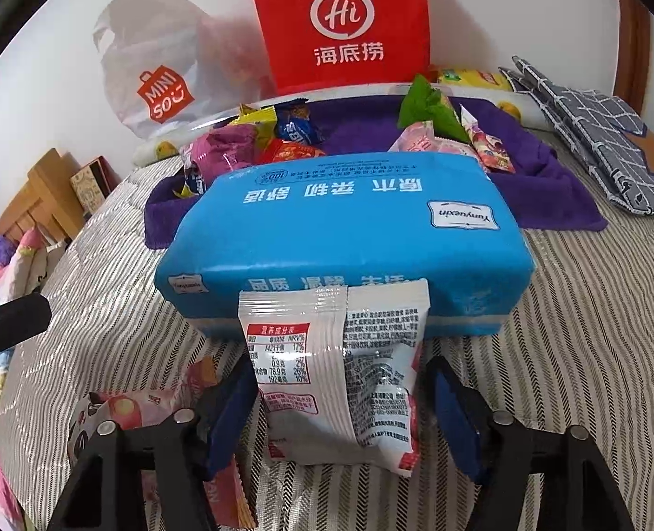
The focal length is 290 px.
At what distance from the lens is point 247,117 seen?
231 millimetres

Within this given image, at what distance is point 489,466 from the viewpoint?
0.170 feet

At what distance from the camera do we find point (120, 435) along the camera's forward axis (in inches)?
2.37

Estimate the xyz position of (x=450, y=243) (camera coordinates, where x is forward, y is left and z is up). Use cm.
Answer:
(9.1, -4.2, 0.8)

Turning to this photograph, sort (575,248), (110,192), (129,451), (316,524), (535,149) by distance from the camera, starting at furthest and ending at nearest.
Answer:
(110,192)
(535,149)
(575,248)
(316,524)
(129,451)

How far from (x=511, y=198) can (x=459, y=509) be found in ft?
0.579

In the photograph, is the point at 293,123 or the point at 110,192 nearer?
the point at 293,123

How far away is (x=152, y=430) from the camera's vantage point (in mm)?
67

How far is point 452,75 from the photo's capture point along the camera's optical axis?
334mm

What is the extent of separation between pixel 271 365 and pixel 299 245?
0.043m

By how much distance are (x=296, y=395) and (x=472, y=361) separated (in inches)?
3.25

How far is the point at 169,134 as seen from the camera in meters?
0.366

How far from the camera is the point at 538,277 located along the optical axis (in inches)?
5.47

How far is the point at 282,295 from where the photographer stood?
0.101 metres

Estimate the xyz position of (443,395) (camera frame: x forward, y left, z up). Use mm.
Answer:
(90, -42, -47)

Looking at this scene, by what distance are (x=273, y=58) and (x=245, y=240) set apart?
37.1 cm

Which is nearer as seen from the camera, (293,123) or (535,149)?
(535,149)

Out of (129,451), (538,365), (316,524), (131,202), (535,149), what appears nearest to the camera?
(129,451)

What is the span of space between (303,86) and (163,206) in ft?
0.951

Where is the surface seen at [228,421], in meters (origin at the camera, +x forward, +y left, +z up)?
(0.081, 0.033, -0.051)

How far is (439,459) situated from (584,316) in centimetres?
11.9

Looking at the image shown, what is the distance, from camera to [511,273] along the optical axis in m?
0.085

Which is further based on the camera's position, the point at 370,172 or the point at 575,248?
the point at 575,248
